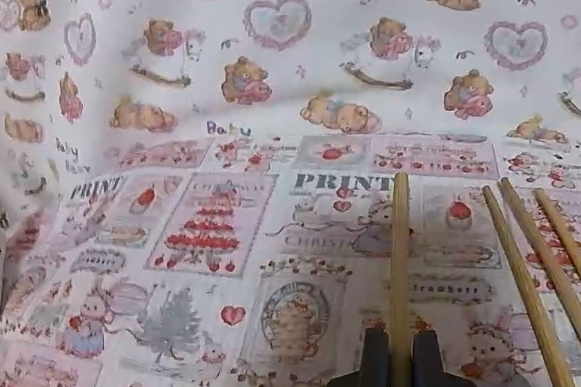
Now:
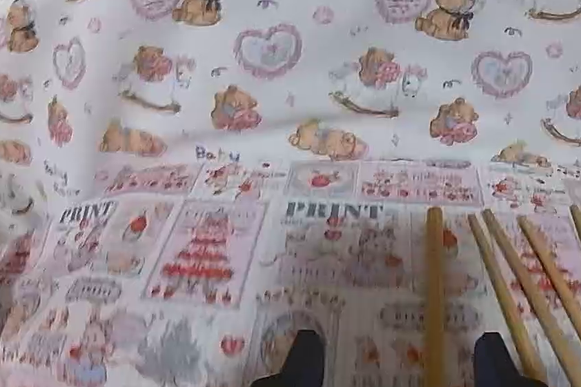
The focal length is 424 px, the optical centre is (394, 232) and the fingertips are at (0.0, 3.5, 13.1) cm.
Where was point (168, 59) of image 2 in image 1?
[177, 33]
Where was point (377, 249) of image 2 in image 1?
[387, 220]
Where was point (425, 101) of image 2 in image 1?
[438, 72]
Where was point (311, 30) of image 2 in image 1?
[321, 0]
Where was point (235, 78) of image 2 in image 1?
[245, 50]
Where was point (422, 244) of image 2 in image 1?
[434, 216]
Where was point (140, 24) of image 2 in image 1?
out of view
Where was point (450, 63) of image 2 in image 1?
[463, 34]
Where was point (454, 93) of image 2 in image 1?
[467, 65]
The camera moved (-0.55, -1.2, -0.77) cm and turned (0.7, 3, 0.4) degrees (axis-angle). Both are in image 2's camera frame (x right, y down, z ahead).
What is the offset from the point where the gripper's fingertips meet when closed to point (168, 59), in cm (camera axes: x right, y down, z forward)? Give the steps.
Match in image 1: (177, 33)
Lens distortion: too large to triangulate
Estimated depth ≈ 20.0 cm
Right of the camera ≈ -12.8 cm
Down from the camera ≈ -9.7 cm
Offset = (right, down, depth) - fingertips = (-12.8, -9.7, 20.0) - (0.0, 3.5, 13.1) = (-12.8, -13.2, 6.9) cm
Would closing now pinch that exact spot? no
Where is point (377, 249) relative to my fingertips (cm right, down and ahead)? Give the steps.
Match in image 1: (387, 220)
Lens distortion: small
With the camera's turn undone = (387, 220) rotated by (-0.7, -3, -0.4) degrees = (365, 225)
Shift in y = 225 - 249 = -24 px
Pixels from centre = 225 - 232 = -7 px
Depth = (focal length · move down - pixels from centre · move ahead) / shift = (424 · (-1.2) - (-7) · (-0.77)) / (-24) = (-508.8 - 5.39) / (-24) = -514.19 / (-24) = 21.4 cm
Right of the camera = (x - centre x) · depth / focal length = (377 - 394) · 21.4 / 424 = -0.9 cm
Down from the camera = (y - centre y) · depth / focal length = (249 - 232) · 21.4 / 424 = 0.9 cm
Offset = (right, down, depth) - fingertips = (-0.9, 0.9, 21.4) - (0.0, 3.5, 13.1) = (-0.9, -2.6, 8.3) cm
Would closing now pinch that exact spot? no
